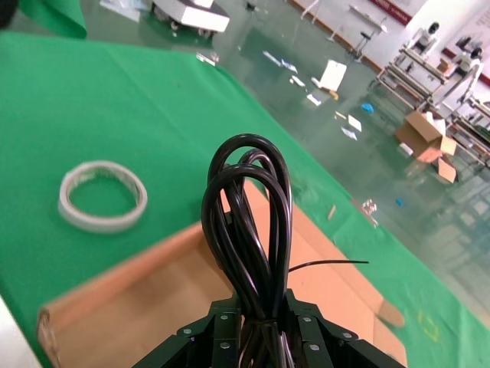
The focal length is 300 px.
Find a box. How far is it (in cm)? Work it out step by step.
Location: (417, 133)
Edge pixels: (403, 123), (442, 155)
Span in pixels = √((442 − 403)² + (155 − 123)²) = 50 px
True span ≈ 61.0 cm
Depth = focal length × true span ÷ span in pixels = 300 × 61.0 ÷ 50 = 366.0 cm
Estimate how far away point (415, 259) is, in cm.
61.0
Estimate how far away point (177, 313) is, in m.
0.294
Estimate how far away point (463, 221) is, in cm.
344.1
